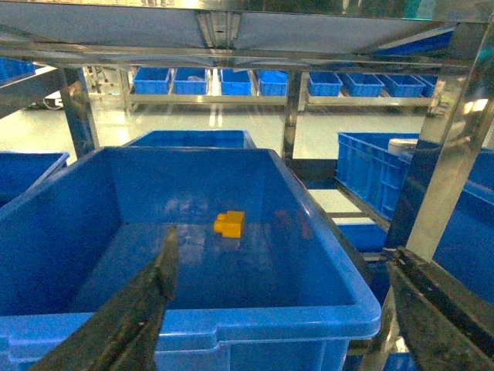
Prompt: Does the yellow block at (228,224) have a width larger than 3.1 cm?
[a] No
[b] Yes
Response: b

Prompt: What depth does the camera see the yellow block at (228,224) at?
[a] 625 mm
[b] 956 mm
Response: a

